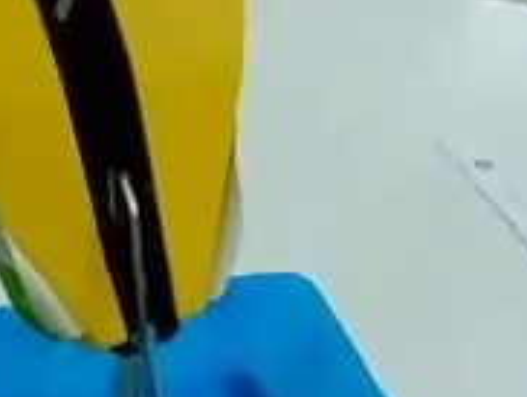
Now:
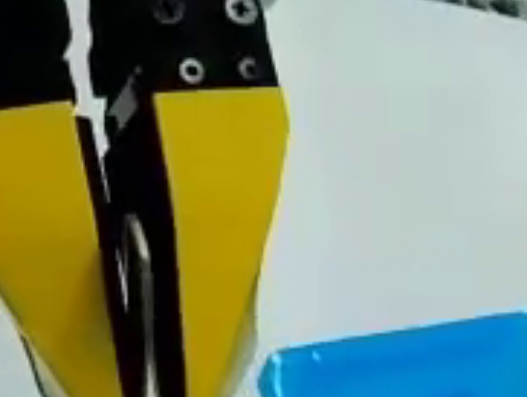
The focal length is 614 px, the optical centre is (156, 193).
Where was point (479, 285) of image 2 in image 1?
[288, 241]
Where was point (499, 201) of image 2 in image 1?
[332, 153]
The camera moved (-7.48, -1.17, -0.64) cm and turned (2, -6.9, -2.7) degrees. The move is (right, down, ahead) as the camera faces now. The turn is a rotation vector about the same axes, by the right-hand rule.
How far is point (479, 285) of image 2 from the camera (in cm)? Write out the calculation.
Same point in image 1: (288, 241)
Lens distortion: too large to triangulate
Depth ≈ 29.9 cm
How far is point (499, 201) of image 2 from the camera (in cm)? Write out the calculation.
Same point in image 1: (332, 153)
Lens distortion: too large to triangulate
Depth ≈ 37.0 cm
